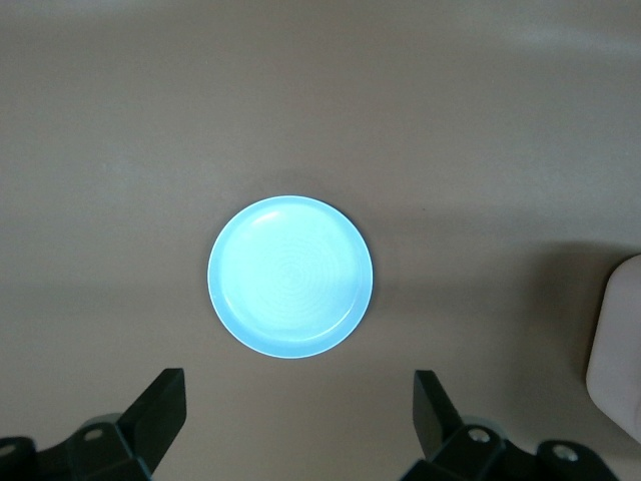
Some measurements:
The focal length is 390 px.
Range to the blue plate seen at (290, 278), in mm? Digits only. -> 449
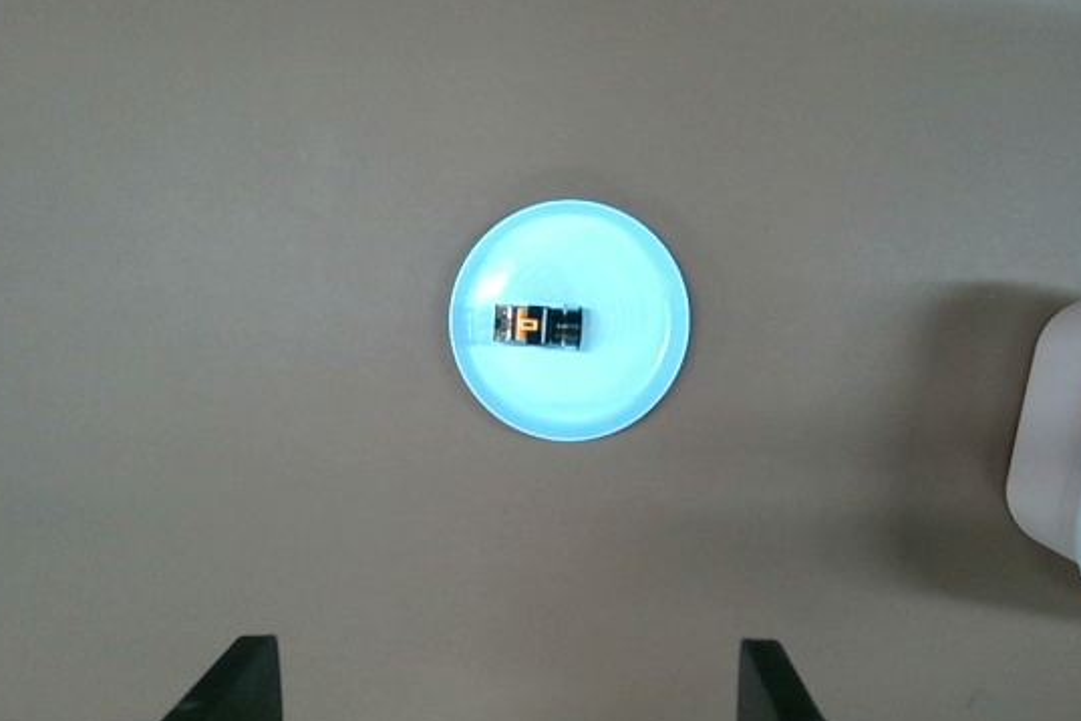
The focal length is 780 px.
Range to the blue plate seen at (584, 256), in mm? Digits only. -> 614
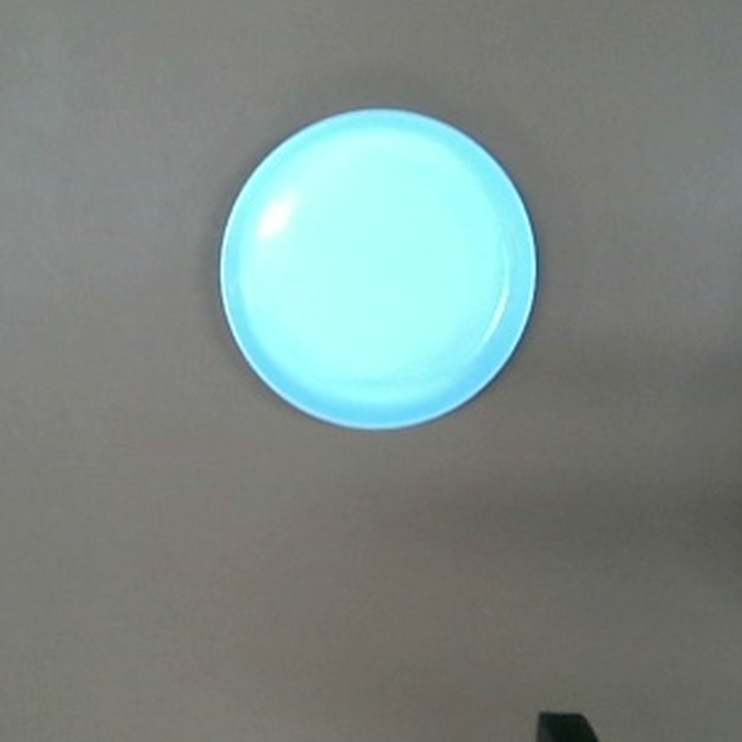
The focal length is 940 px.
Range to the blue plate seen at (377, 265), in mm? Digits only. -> 566
